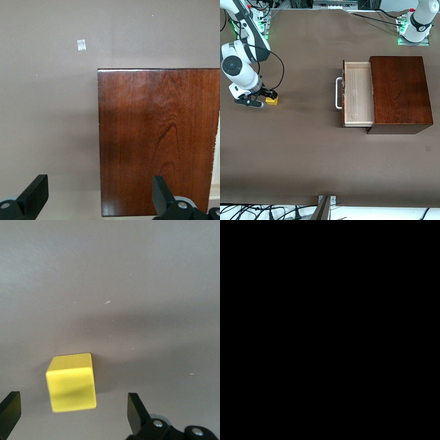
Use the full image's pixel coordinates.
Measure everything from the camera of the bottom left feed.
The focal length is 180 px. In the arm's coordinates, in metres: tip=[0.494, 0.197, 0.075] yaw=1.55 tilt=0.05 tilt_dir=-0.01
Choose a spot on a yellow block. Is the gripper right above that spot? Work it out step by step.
Yellow block: pixel (72, 381)
Going straight down, the gripper lands at: (77, 385)
Offset right in the picture: about -0.004 m
Offset up in the picture: about 0.004 m
Picture right, in the arm's axes = (cos(yaw), sin(yaw)) = (cos(1.55), sin(1.55)) = (0.021, 1.000)
Picture up, in the arm's axes = (-sin(yaw), cos(yaw)) = (-1.000, 0.021)
Move = offset right * picture right + offset up * picture up = -0.004 * (0.021, 1.000) + 0.004 * (-1.000, 0.021) = (-0.004, -0.004) m
New position = tip + move = (0.494, 0.197) + (-0.004, -0.004) = (0.490, 0.193) m
Distance to move = sqrt((-0.004)^2 + (-0.004)^2) = 0.006 m
Lined up (within 0.02 m)? 0.006 < 0.02, so yes
